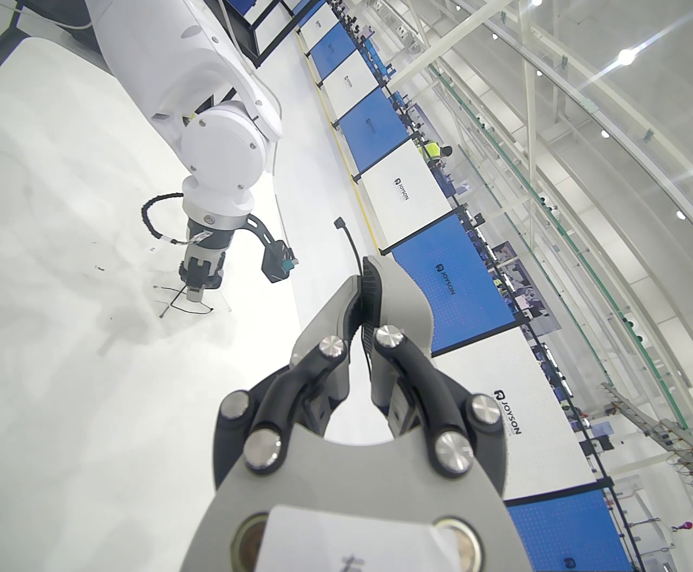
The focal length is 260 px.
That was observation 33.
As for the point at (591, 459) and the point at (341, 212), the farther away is the point at (341, 212).
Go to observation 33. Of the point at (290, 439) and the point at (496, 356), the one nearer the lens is the point at (290, 439).
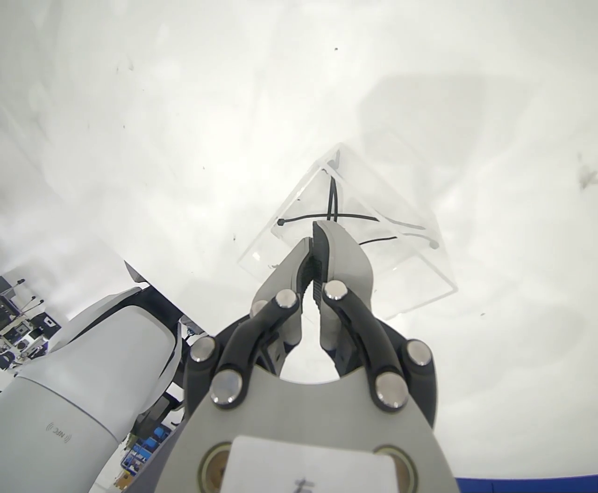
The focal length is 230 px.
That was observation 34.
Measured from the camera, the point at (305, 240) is 0.12 m away.
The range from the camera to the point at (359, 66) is 0.11 m.
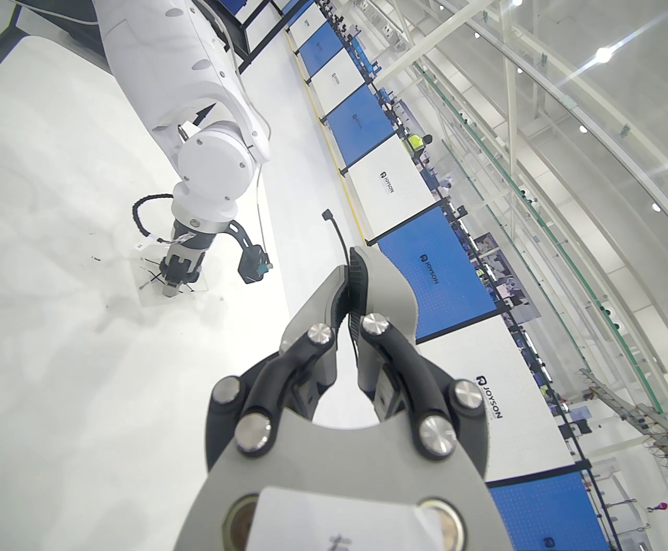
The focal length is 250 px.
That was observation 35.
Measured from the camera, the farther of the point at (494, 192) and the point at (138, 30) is the point at (494, 192).
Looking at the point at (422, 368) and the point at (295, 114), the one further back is the point at (295, 114).
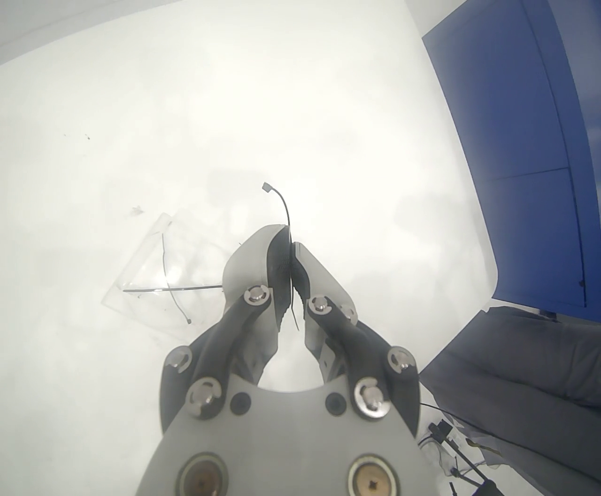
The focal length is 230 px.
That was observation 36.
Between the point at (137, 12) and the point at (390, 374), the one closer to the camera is the point at (390, 374).
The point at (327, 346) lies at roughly 0.08 m from the camera.
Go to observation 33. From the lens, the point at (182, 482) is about 0.32 m away.
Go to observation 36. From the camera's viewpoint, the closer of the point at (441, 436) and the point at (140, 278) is the point at (140, 278).
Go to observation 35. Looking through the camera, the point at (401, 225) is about 3.58 m away.
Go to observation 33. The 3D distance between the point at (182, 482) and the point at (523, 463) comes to 3.00 m.
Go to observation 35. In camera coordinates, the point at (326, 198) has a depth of 3.44 m.
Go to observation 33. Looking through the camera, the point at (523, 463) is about 2.28 m away.
